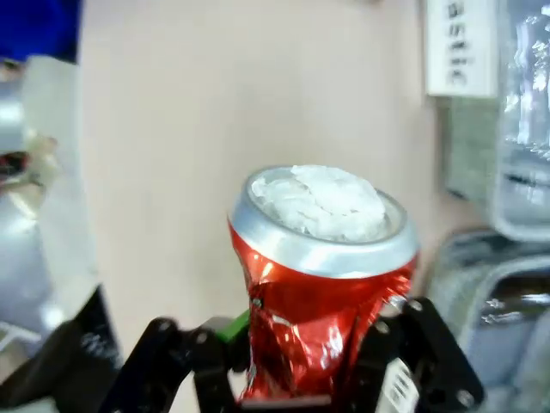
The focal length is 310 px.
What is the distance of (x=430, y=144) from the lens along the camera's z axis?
236 mm

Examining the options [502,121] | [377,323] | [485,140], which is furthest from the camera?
[485,140]

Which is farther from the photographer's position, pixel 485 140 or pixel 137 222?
pixel 137 222

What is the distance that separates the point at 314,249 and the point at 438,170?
0.197 metres

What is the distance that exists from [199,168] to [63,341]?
0.735m

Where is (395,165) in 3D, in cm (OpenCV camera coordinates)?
(10.0, -3.7, 24.3)

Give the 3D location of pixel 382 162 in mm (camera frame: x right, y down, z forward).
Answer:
(88, -40, 243)

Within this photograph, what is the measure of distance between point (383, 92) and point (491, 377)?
1.297ft

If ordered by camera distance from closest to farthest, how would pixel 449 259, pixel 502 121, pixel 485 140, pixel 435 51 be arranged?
1. pixel 502 121
2. pixel 485 140
3. pixel 435 51
4. pixel 449 259

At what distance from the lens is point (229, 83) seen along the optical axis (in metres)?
0.229

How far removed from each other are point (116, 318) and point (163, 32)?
298mm

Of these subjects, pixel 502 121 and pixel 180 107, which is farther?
pixel 180 107

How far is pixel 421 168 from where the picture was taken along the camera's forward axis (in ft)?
0.794

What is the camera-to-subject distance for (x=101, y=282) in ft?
0.971

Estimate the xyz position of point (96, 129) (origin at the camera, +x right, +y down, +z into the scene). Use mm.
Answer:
(-163, -74, 246)

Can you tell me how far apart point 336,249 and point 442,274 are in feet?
0.691

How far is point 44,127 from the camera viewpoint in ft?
3.632

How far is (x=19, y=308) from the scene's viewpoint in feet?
4.866

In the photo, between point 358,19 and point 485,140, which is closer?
point 485,140

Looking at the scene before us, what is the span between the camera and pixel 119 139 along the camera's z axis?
248mm

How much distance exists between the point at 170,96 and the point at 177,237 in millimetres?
124

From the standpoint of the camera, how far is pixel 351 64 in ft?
0.721

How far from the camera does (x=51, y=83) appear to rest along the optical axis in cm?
104.0
